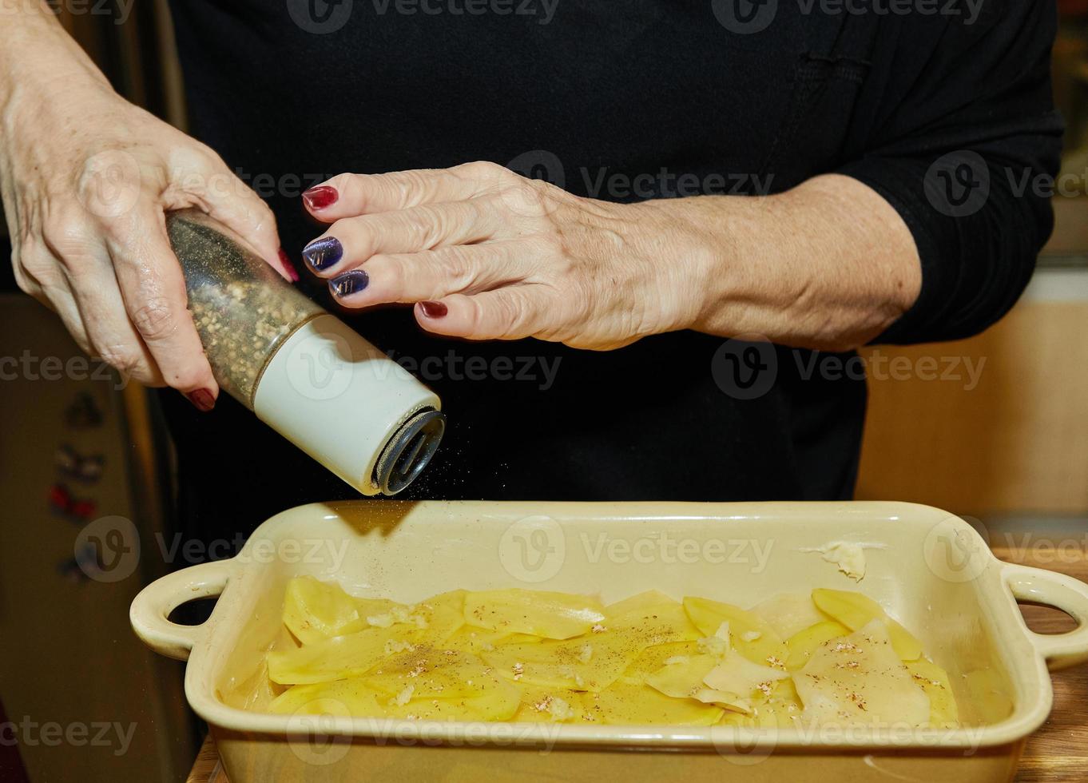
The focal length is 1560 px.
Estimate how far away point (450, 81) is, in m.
0.71
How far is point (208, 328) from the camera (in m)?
0.61
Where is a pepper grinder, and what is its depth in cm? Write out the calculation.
Pixel: (303, 364)
Endpoints: (167, 232), (419, 473)
Size in pixels = sqrt((419 - 167)**2 + (473 - 232)**2) = 349 px
Physical size ~ 13.5 cm
Distance = focal length * physical size / size in pixels = 1560 * 13.5 / 349 = 60.3 cm
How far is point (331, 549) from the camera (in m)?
0.68
